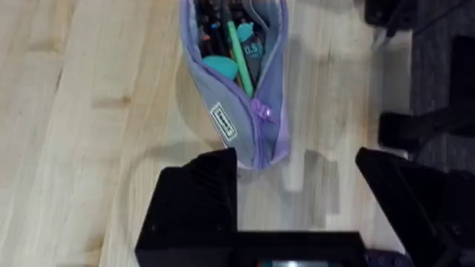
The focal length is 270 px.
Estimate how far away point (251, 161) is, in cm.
28.6
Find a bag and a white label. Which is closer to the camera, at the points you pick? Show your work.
Bag: pixel (249, 119), depth: about 25.2 cm
White label: pixel (218, 114), depth: about 28.7 cm
Comparison: 25.2 < 28.7
Answer: bag
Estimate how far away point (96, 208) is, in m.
0.312
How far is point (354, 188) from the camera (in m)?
0.338
